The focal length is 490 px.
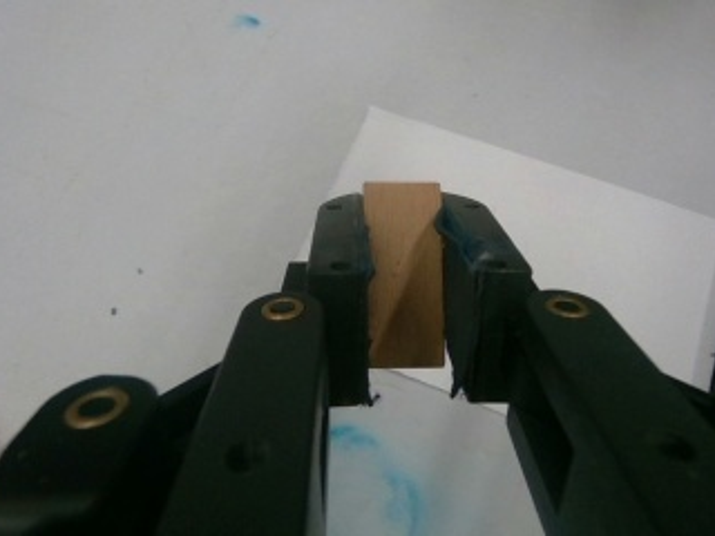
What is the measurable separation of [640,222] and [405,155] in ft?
0.316

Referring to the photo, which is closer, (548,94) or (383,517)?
(383,517)

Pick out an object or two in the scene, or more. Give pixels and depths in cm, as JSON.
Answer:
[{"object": "sheet", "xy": [590, 240], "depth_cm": 18.5}, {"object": "small wooden block", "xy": [405, 240], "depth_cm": 10.4}]

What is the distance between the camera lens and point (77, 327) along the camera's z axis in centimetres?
18.9

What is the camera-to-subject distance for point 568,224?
0.187 metres

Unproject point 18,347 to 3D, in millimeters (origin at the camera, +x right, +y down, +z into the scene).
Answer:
(-129, 30, 188)

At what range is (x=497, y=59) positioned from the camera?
0.690 ft

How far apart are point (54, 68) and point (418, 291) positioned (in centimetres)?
21.8

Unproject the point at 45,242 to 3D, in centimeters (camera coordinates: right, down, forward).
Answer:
(-12.7, -1.0, 20.1)

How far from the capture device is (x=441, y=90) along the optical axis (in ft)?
0.682

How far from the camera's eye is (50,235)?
20.1 cm

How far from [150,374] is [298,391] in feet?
0.462

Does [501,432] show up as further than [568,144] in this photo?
No

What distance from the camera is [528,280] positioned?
0.270 ft

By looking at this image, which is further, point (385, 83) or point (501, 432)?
point (385, 83)

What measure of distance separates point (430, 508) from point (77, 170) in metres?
0.194

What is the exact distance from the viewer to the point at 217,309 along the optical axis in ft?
0.614

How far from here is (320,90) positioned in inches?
8.36
